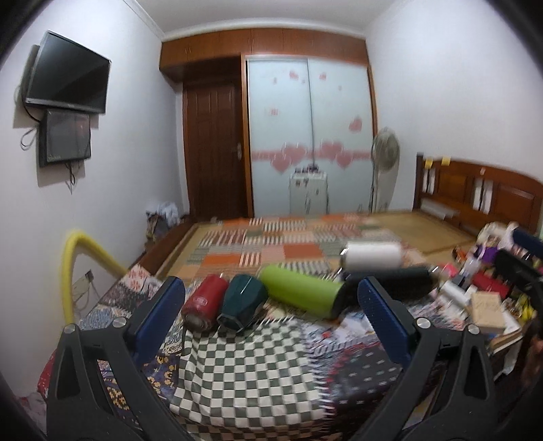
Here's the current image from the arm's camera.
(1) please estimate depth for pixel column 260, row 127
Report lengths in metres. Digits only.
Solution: 2.101
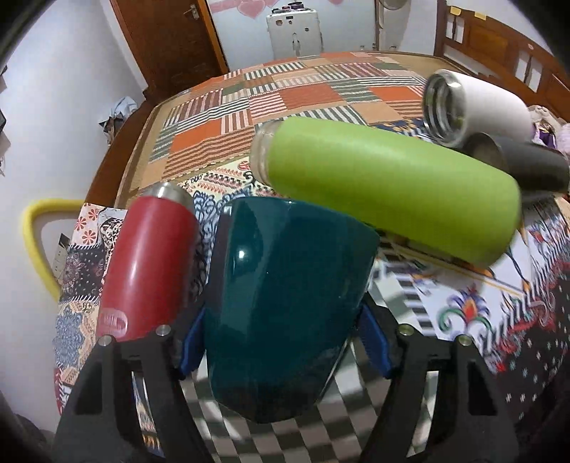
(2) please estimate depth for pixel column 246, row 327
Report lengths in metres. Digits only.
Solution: 0.069
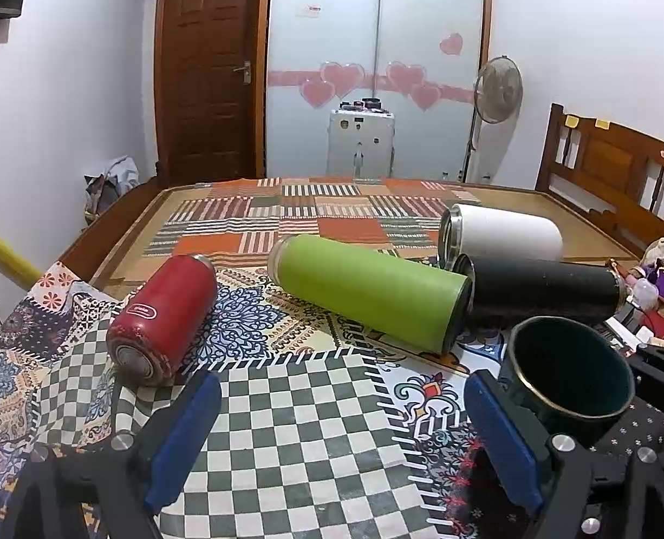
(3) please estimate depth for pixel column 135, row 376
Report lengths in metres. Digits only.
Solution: 0.205
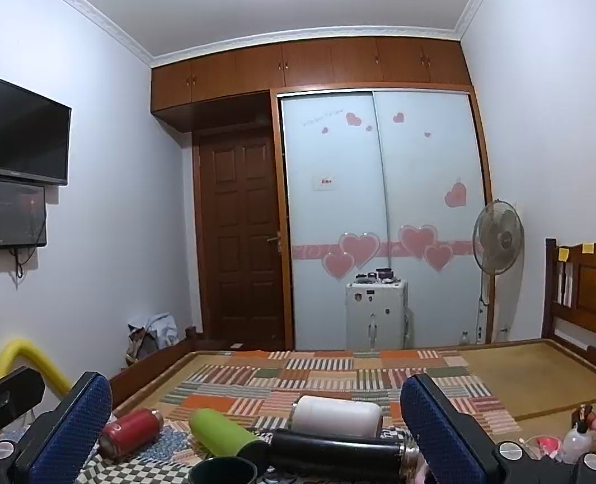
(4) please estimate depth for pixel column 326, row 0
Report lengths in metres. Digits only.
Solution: 1.954
